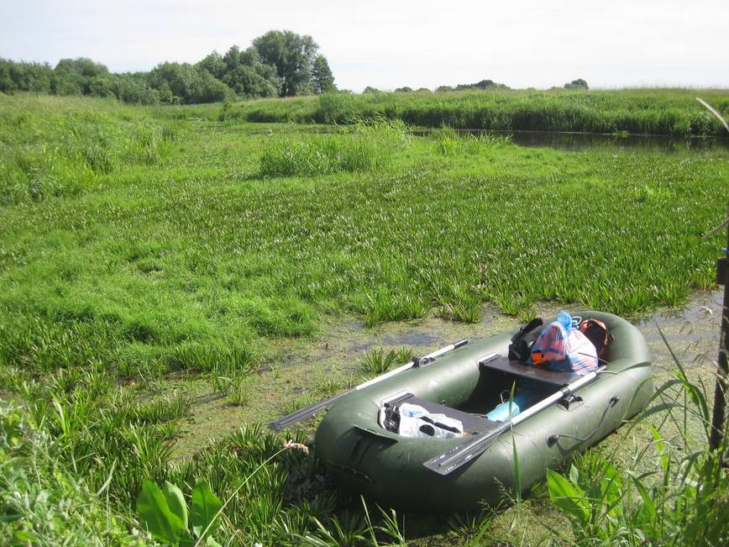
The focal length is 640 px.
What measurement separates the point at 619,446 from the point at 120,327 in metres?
4.09

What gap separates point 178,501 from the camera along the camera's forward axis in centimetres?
231

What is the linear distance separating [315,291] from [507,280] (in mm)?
1947

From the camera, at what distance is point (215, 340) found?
529cm

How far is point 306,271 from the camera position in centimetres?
692

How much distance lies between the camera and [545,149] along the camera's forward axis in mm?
17748

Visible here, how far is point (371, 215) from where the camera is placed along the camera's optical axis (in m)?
9.31

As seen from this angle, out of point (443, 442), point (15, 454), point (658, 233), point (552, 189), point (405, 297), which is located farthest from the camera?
point (552, 189)

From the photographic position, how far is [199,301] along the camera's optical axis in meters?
6.22

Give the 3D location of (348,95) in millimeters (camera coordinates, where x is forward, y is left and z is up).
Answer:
(39758, 966, 11071)

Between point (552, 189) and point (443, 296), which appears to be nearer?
point (443, 296)

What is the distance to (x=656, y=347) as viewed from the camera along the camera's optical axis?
16.7ft

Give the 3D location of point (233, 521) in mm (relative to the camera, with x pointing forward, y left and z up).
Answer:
(2990, 616, -1161)

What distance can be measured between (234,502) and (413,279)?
3.84 metres

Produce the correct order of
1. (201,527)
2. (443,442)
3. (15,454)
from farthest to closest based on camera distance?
(443,442) > (201,527) > (15,454)

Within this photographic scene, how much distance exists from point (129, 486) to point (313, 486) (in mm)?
940

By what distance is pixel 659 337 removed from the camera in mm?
5133

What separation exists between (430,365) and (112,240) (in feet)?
18.9

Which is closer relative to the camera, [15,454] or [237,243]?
[15,454]

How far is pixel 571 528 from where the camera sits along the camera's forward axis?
299cm

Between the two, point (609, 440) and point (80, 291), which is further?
point (80, 291)

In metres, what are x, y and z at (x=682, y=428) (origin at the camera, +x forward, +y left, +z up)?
(3.83, -1.91, -0.93)

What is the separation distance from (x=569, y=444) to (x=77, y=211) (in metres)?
9.20
